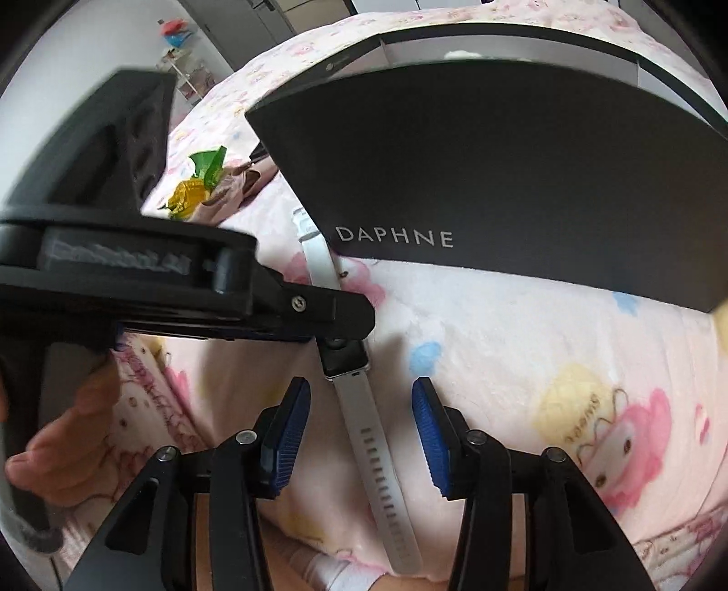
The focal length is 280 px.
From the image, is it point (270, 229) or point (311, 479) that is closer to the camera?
point (311, 479)

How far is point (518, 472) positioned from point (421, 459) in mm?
42

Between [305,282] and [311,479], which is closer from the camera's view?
[311,479]

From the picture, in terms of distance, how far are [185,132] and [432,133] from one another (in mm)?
895

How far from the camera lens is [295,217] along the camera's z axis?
177 millimetres

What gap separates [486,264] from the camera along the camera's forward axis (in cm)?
11.5

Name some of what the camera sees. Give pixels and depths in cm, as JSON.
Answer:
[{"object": "box", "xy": [501, 182], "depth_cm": 7.6}]

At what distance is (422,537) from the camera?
3.22 inches

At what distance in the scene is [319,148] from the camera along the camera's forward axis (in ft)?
0.30

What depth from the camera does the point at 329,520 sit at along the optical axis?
95mm

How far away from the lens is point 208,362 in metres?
0.15

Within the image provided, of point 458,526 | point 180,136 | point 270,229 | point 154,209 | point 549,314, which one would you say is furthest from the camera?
point 180,136

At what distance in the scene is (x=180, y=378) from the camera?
0.15 m

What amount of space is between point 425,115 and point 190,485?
12.9cm

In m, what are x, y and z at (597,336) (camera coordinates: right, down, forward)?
(0.101, 0.011, 0.087)

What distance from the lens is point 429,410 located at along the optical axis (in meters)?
0.09

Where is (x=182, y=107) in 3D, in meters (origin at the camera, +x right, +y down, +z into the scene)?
(-1.487, -1.709, 1.533)

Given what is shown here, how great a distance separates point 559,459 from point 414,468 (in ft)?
0.18
